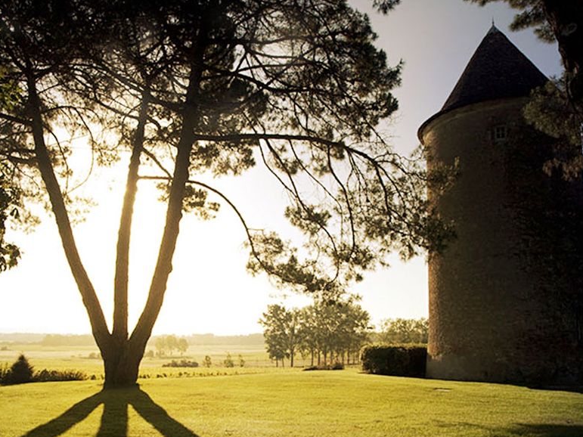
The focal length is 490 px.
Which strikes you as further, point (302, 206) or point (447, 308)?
point (447, 308)

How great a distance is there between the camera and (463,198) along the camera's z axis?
21084mm

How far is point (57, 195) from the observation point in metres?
15.5

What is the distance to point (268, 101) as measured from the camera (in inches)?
653

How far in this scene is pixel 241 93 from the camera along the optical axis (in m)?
15.6

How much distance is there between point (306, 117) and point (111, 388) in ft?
36.1

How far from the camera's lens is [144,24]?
41.2 ft

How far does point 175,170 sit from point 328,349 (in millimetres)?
55870

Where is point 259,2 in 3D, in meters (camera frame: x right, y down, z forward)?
(-1.00, -6.58, 14.88)

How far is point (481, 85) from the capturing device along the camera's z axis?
2137 centimetres

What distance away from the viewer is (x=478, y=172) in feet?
68.2

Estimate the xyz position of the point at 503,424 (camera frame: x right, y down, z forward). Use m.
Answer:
(3.83, 3.78, 9.38)

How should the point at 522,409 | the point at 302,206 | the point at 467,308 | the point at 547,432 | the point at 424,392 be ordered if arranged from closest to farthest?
the point at 547,432
the point at 522,409
the point at 424,392
the point at 302,206
the point at 467,308

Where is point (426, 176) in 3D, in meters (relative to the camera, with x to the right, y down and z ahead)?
(4.24, -1.33, 16.11)

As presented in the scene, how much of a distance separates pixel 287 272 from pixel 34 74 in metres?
10.2

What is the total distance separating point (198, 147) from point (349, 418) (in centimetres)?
1268

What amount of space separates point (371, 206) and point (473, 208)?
6250 millimetres

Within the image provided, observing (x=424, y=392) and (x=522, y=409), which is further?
(x=424, y=392)

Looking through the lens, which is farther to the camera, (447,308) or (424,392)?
(447,308)

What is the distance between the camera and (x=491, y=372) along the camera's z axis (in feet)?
64.0

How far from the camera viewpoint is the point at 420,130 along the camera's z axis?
24.0 metres

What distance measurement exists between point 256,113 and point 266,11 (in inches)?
125

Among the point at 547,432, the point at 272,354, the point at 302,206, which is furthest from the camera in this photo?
the point at 272,354
